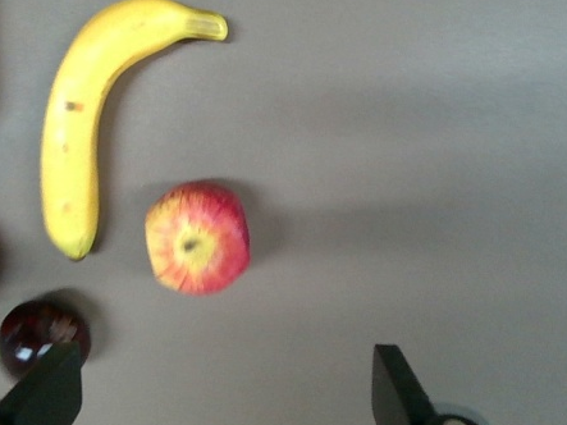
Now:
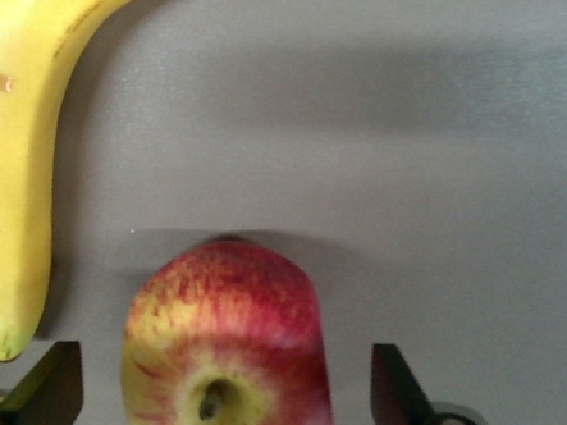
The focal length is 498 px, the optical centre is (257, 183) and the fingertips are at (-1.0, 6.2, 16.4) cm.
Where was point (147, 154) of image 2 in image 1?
[147, 141]
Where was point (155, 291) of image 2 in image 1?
[159, 201]
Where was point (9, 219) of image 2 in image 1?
[83, 175]
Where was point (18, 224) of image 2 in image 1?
[87, 177]
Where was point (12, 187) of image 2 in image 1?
[84, 158]
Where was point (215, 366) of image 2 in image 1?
[189, 226]
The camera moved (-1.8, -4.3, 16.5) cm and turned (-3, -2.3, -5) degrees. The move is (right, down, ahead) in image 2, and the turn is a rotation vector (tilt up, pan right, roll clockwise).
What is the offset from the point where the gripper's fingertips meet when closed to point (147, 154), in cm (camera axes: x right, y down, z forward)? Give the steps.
Same point in image 1: (147, 141)
Lens distortion: small
Without the rotation = (147, 141) rotated by (3, 2.3, 5) degrees = (172, 106)
Parallax in y = 106 - 154 = -48 px
Pixels from centre = 106 - 183 = -77 px
Depth = (focal length * move down - pixels from centre * move ahead) / parallax = (498 * (-4.3) - (-77) * 16.5) / (-48) = (-2141.4 - (-1270.5)) / (-48) = -870.9 / (-48) = 18.1 cm
Right of the camera = (x - centre x) * depth / focal length = (147 - 257) * 18.1 / 498 = -4.0 cm
Down from the camera = (y - centre y) * depth / focal length = (154 - 183) * 18.1 / 498 = -1.1 cm
From the fingertips = (right, down, depth) - fingertips = (-4.0, -1.1, 18.1) - (-1.0, 6.2, 16.4) = (-3.0, -7.3, 1.7) cm
If I closed now, would that point be between the fingertips? no
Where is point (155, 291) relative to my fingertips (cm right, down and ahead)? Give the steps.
Same point in image 1: (159, 201)
Lens distortion: small
Without the rotation = (159, 201) rotated by (3, 2.3, 5) degrees = (180, 167)
Parallax in y = 167 - 291 = -124 px
Pixels from centre = 167 - 183 = -16 px
Depth = (focal length * move down - pixels from centre * move ahead) / parallax = (498 * (-4.3) - (-16) * 16.5) / (-124) = (-2141.4 - (-264)) / (-124) = -1877.4 / (-124) = 15.1 cm
Right of the camera = (x - centre x) * depth / focal length = (155 - 257) * 15.1 / 498 = -3.1 cm
Down from the camera = (y - centre y) * depth / focal length = (291 - 183) * 15.1 / 498 = 3.3 cm
From the fingertips = (right, down, depth) - fingertips = (-3.1, 3.3, 15.1) - (-1.0, 6.2, 16.4) = (-2.1, -2.9, -1.3) cm
If I closed now, would that point be between the fingertips? no
